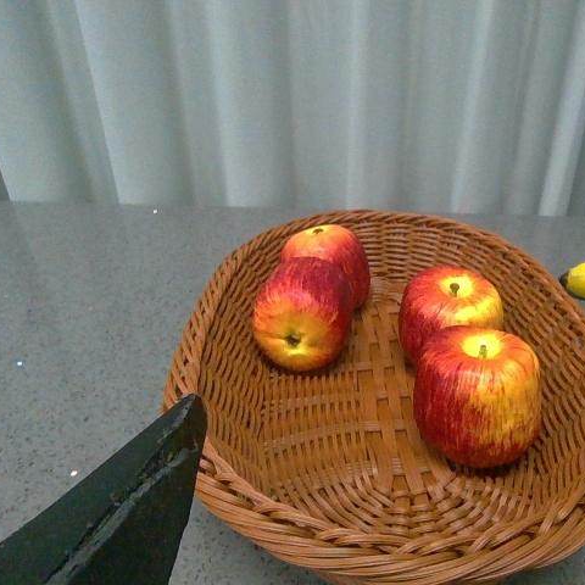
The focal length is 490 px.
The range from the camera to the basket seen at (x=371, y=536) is 0.16 meters.
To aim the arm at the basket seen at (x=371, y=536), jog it 0.00 meters to the left and 0.08 meters down.
